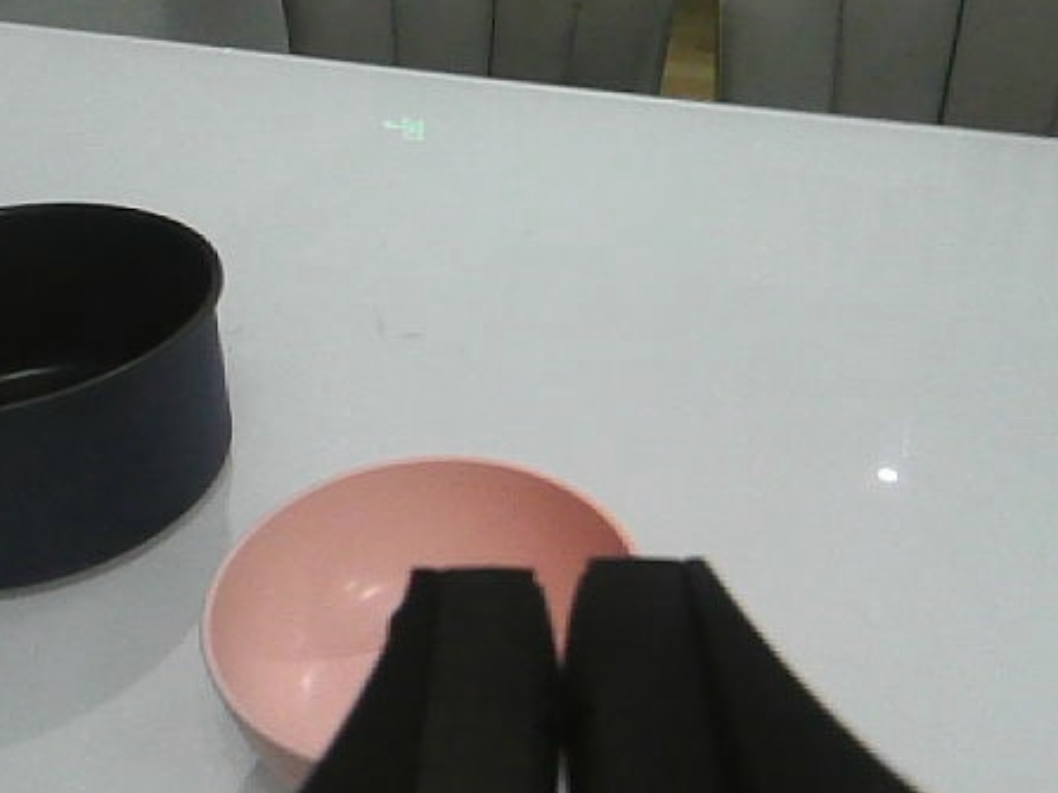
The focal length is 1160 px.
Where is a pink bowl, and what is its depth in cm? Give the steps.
Location: (306, 595)
Edge pixels: (213, 678), (577, 497)
Size in pixels = sqrt((577 - 213)^2 + (678 - 497)^2) = 407 px
Real size: about 13.5 cm
Depth = focal length * real size / size in pixels = 1160 * 13.5 / 407 = 38.5 cm
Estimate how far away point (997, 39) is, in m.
1.209
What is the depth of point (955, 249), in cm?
68.3
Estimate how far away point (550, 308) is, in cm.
62.1
